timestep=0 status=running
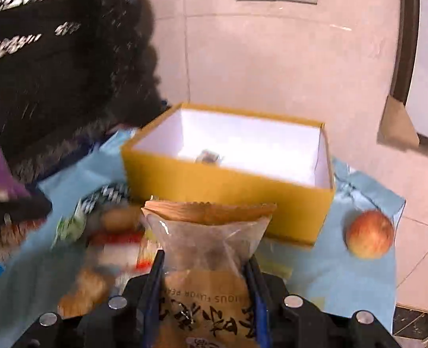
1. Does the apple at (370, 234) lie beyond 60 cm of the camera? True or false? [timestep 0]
false
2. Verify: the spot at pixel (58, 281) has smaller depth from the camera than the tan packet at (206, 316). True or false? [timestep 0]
false
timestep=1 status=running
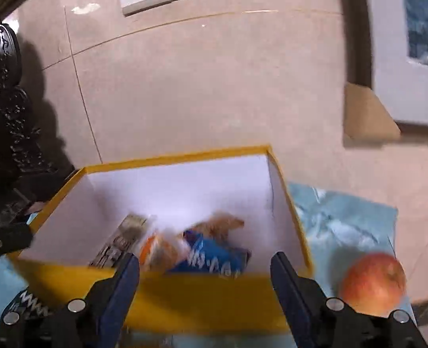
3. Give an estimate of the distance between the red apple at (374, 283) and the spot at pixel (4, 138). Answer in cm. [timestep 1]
approx. 67.6 cm
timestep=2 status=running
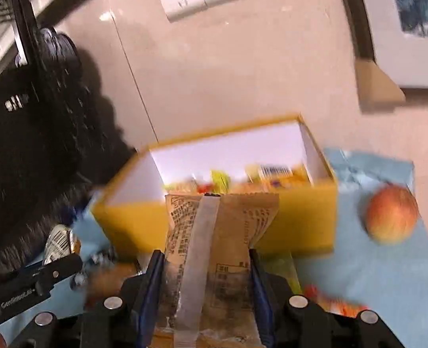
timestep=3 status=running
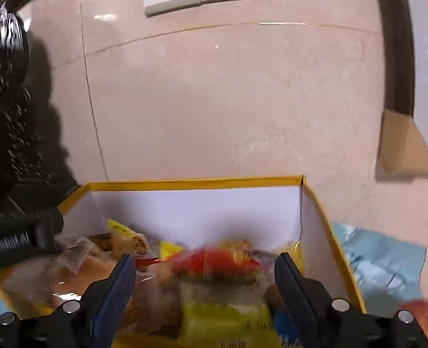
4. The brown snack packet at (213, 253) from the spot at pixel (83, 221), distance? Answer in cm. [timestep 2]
approx. 53.7 cm
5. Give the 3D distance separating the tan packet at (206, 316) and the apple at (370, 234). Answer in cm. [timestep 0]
approx. 30.9 cm
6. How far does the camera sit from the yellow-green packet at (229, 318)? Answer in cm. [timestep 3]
approx. 15.3 cm
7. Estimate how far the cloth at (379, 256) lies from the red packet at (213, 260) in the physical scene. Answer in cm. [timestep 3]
approx. 24.4 cm
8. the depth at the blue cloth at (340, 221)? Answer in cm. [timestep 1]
approx. 33.7 cm
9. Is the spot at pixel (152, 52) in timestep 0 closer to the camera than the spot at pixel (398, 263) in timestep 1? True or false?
false
